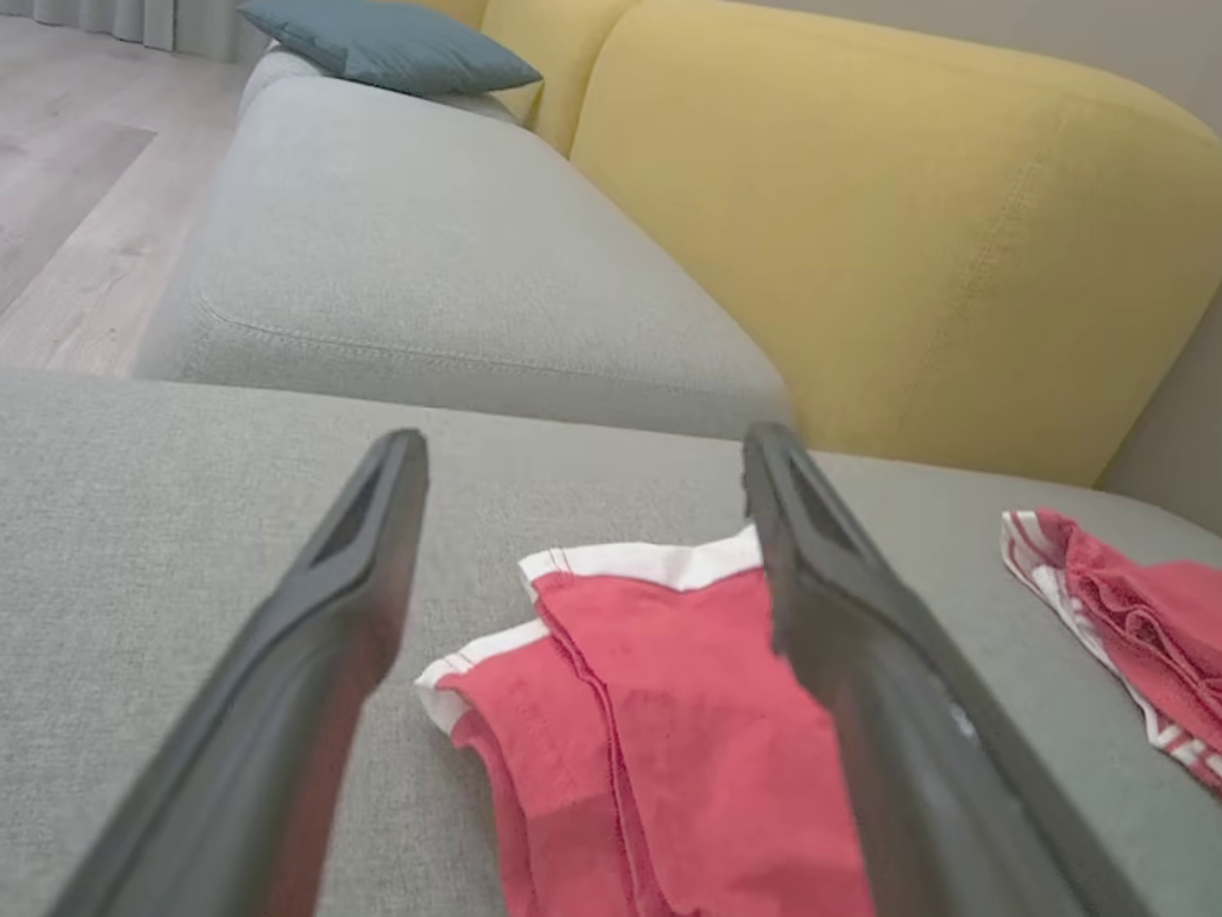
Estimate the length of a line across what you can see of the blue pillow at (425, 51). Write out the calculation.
Actual span ≈ 64.1 cm
Edges: (244, 15), (539, 74)
Span in the image = √((539 - 244)² + (74 - 15)²) = 301 px
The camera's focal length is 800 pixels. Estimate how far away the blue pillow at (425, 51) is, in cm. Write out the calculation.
Depth = focal length × actual span / span in the image = 800 × 64.1 / 301 = 170.4 cm
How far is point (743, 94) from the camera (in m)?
1.022
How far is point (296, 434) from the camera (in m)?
0.394
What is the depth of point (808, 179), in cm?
86.0
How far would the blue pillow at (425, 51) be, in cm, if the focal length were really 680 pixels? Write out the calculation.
Depth = focal length × actual span / span in the image = 680 × 64.1 / 301 = 144.8 cm
